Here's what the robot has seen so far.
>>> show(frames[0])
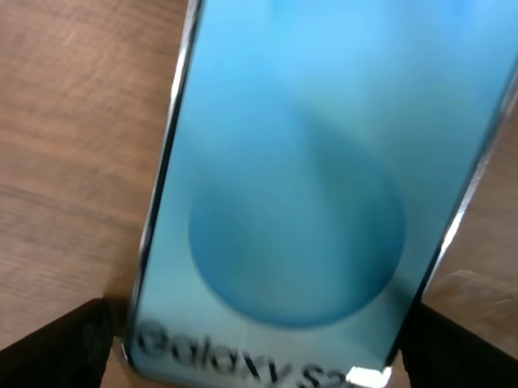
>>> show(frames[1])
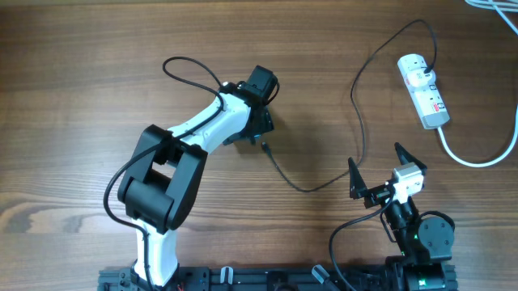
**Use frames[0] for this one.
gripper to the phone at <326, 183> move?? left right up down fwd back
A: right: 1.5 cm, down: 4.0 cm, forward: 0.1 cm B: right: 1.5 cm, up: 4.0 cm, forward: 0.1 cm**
B

